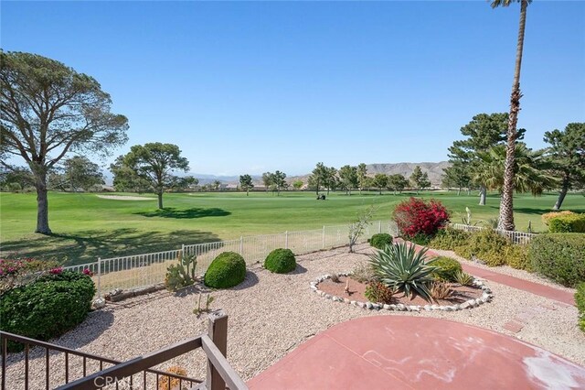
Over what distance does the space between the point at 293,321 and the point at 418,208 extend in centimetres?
1068

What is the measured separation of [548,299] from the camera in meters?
7.89

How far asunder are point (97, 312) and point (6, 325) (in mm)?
1796

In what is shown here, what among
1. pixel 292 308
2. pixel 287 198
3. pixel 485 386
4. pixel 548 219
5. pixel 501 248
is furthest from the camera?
pixel 287 198

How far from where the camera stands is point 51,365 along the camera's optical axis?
15.4 feet

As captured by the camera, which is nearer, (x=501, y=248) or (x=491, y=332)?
(x=491, y=332)

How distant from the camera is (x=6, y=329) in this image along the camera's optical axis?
510 cm

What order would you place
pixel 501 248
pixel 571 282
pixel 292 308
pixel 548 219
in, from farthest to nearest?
1. pixel 548 219
2. pixel 501 248
3. pixel 571 282
4. pixel 292 308

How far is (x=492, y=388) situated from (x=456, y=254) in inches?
371

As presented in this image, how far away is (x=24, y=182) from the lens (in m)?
16.2

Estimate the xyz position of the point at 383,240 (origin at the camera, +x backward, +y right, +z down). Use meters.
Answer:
(-13.76, 4.63, 2.30)

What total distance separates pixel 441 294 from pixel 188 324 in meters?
6.74

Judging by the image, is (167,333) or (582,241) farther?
(582,241)

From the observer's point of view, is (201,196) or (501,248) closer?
(501,248)

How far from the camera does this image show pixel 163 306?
720 cm

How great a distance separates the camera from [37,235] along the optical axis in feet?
56.0

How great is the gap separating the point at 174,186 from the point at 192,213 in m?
6.34

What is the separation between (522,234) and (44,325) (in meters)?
16.1

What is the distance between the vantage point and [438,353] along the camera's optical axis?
17.1 ft

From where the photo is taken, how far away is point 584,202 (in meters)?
42.0

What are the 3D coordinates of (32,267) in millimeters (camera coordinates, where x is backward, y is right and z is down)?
(-6414, -6169, 1724)

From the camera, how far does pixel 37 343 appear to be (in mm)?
2318

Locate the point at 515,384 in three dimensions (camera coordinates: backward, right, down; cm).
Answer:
(-443, 366, 310)
